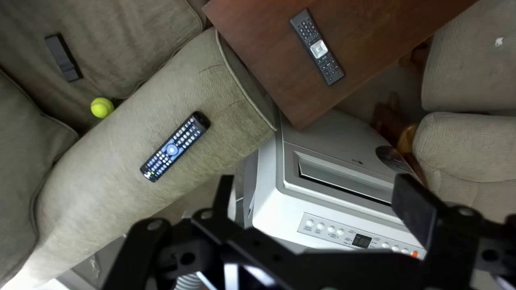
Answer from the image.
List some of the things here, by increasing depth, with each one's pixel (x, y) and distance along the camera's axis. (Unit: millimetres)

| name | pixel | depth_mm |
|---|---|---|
| black remote control | [195, 125] | 654 |
| black remote control | [306, 29] | 689 |
| beige couch | [89, 90] | 895 |
| yellow tennis ball | [101, 107] | 898 |
| beige couch | [466, 153] | 940 |

